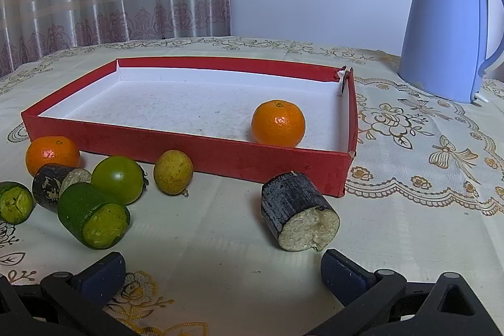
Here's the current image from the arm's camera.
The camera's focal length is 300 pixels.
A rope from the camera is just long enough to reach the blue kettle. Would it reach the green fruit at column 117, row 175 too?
yes
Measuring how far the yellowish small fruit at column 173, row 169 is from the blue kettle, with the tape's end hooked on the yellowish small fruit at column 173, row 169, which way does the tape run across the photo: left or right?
right
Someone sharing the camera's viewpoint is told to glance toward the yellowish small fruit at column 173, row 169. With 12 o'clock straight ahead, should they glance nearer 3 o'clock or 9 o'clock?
9 o'clock
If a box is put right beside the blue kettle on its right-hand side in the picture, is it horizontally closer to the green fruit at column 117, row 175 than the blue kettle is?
no
